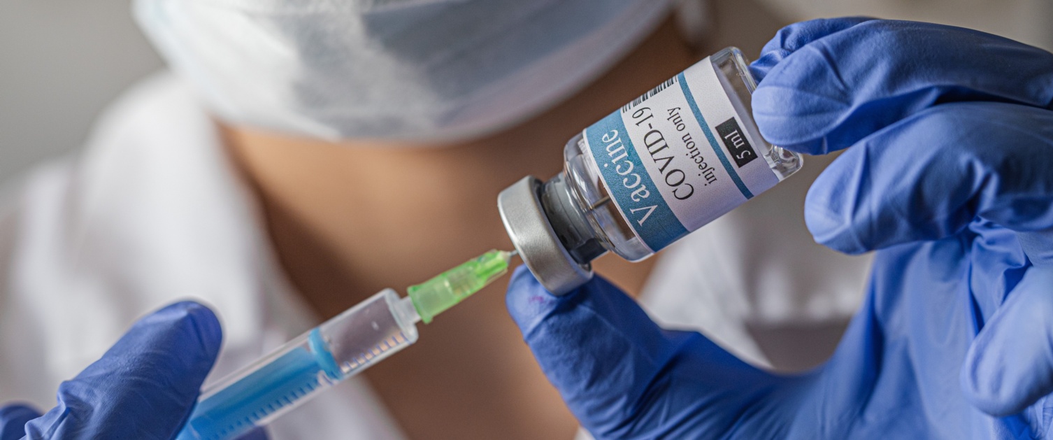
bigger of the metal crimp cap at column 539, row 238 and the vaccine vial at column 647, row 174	the vaccine vial
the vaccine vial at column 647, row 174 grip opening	2 cm
